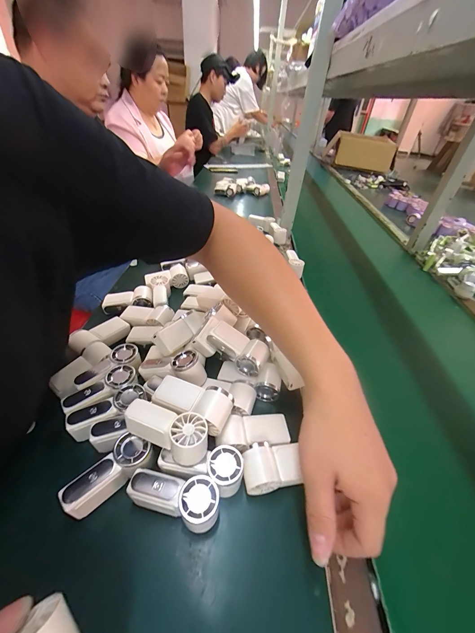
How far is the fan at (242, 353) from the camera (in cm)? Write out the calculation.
Endpoints: (211, 329), (264, 365)
Physical size ≈ 9.6 cm
Size in the image = √((264 - 211)² + (365 - 329)²) = 64 px
Focal length ≈ 260 px
Distance = focal length × physical size / size in the image = 260 × 9.6 / 64 = 39.0 cm
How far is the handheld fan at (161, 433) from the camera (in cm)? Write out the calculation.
Endpoints: (125, 424), (207, 444)
Physical size ≈ 9.4 cm
Size in the image = √((207 - 125)² + (444 - 424)²) = 84 px
Distance = focal length × physical size / size in the image = 260 × 9.4 / 84 = 29.1 cm
